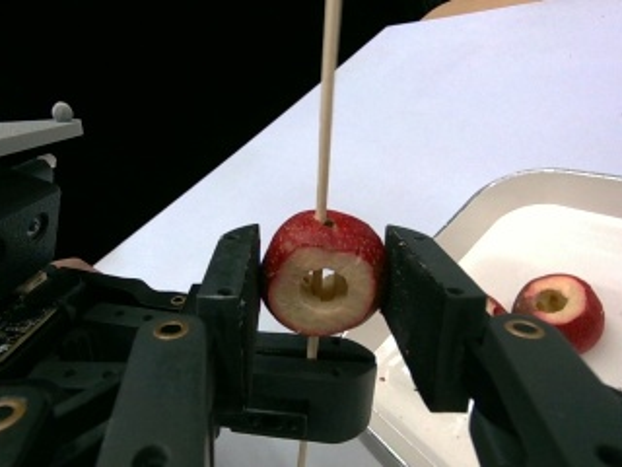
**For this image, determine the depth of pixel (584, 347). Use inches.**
about 6.0 in

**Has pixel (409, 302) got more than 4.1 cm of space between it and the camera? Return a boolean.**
true

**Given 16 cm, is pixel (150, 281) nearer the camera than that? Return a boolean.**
false

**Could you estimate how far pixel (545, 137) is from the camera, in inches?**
about 10.2 in

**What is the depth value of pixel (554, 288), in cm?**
about 16.2 cm

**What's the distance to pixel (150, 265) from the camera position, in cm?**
about 39.0 cm

